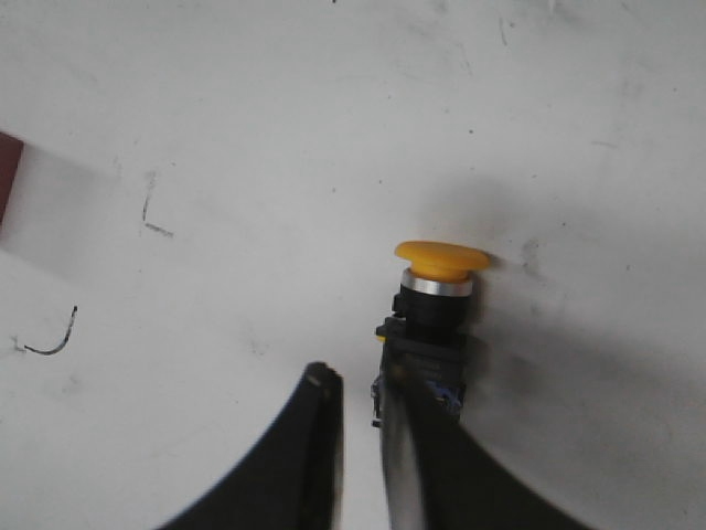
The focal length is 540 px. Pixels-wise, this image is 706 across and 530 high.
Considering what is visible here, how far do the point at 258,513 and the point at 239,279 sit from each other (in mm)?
200

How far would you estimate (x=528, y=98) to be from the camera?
22.3cm

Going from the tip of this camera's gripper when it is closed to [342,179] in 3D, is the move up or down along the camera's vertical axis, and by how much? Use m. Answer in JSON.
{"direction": "up", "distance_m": 0.065}

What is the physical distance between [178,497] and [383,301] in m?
0.146

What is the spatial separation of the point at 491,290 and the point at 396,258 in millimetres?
43

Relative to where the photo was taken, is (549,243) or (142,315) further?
(142,315)

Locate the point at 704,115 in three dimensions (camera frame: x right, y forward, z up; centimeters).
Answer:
(13.4, 20.7, 5.2)

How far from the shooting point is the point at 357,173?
9.54 inches

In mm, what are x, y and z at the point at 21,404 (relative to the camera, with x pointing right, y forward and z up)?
(-177, 296, -82)

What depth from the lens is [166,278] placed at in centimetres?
27.0

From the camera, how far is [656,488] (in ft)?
0.724

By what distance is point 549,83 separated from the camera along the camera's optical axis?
0.722ft

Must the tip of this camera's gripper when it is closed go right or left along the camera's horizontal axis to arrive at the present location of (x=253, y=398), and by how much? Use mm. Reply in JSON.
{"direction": "left", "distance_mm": 49}

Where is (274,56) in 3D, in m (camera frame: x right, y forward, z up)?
(-0.034, 0.248, 0.089)

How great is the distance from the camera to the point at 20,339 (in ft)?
0.963

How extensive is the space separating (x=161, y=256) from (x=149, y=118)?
67 mm

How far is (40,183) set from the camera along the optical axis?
284 millimetres

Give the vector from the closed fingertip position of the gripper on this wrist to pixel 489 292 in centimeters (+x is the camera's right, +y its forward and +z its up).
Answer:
(5.7, 11.6, 1.5)

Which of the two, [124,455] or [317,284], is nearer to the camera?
[317,284]

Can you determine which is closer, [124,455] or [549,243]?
[549,243]

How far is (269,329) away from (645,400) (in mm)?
163

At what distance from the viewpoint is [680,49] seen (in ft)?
0.682

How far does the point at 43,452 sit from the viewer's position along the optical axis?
29.4 cm

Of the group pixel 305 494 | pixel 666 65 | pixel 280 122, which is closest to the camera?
pixel 305 494

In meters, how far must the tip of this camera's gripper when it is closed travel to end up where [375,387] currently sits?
0.123

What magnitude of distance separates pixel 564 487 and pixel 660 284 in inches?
3.65

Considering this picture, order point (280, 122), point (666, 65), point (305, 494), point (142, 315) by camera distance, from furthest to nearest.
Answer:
point (142, 315) > point (280, 122) > point (666, 65) > point (305, 494)
